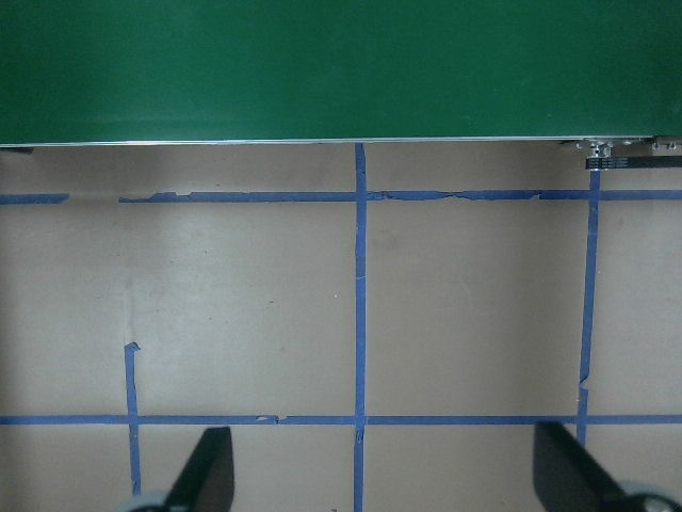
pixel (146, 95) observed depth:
41.9 cm.
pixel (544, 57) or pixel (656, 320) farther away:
Pixel (656, 320).
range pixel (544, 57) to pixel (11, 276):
56.1 cm.
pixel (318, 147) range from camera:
49.7 cm.
